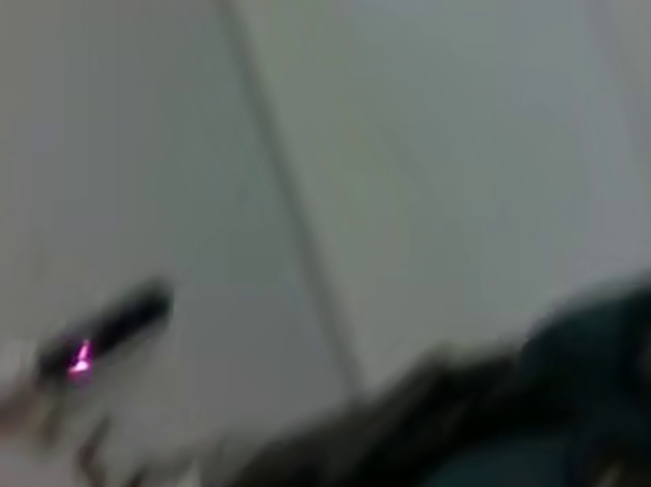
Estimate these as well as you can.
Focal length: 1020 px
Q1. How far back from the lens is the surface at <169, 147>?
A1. 52.7 inches

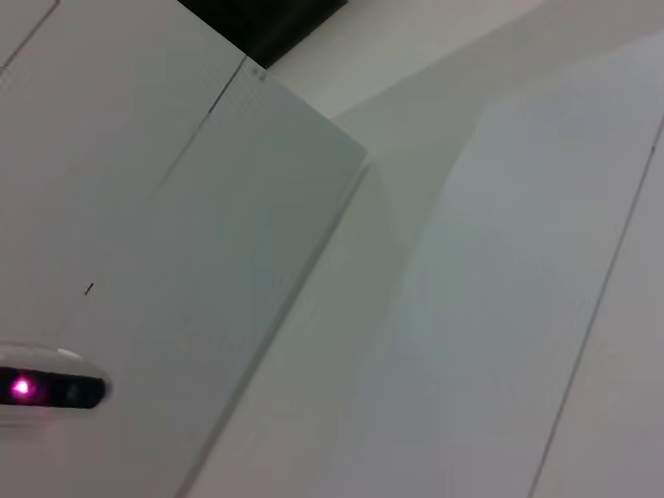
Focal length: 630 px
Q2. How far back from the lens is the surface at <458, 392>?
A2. 29.8 inches

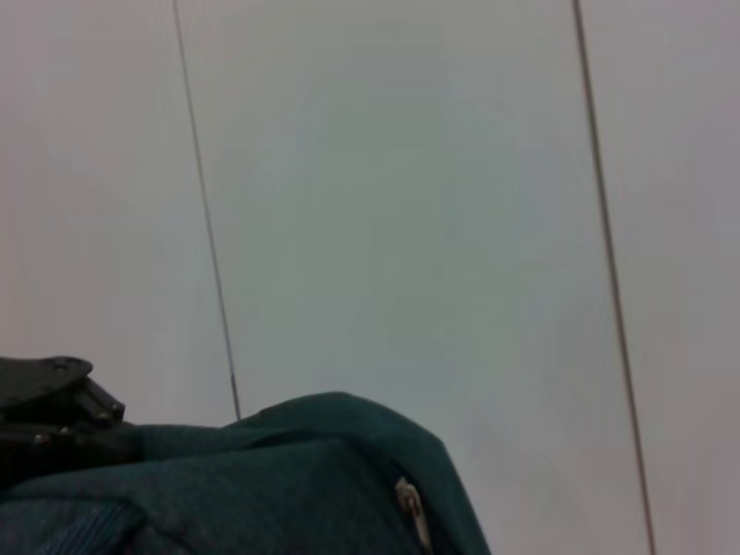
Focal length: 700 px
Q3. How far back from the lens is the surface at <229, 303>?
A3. 25.4 inches

